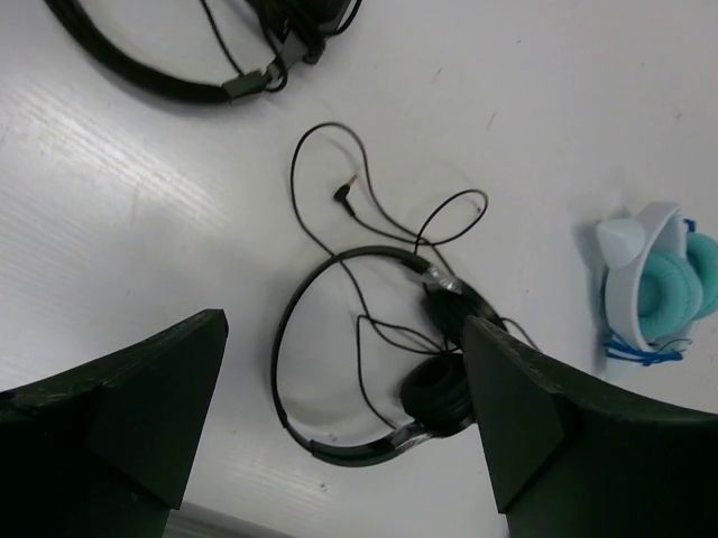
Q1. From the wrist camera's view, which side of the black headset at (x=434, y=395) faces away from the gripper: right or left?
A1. right

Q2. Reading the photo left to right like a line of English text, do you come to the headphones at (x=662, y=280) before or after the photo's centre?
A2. after

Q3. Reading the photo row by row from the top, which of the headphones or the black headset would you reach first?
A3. the headphones

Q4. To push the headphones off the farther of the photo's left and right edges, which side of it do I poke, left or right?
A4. right

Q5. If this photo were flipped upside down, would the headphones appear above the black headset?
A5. no

